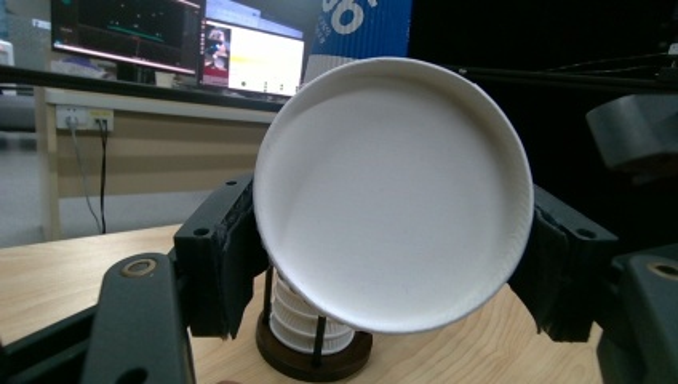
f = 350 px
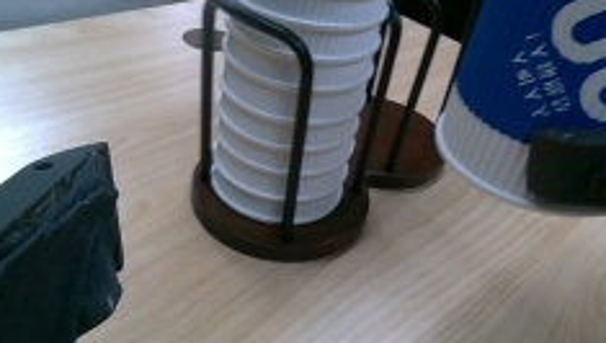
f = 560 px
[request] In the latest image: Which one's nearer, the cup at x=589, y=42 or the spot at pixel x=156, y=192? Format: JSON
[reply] {"value": "cup at x=589, y=42"}
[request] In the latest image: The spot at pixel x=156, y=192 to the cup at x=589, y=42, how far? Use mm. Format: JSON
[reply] {"value_mm": 251}
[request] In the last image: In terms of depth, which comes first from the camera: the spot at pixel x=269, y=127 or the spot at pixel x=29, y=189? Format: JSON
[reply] {"value": "spot at pixel x=29, y=189"}
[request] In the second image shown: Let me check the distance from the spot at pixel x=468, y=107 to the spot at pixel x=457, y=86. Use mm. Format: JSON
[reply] {"value_mm": 11}
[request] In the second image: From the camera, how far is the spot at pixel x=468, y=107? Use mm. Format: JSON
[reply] {"value_mm": 192}
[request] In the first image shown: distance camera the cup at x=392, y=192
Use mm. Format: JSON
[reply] {"value_mm": 84}
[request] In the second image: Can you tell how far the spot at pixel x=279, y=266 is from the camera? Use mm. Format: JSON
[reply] {"value_mm": 302}
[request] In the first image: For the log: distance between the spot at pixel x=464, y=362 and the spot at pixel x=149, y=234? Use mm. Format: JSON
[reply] {"value_mm": 408}
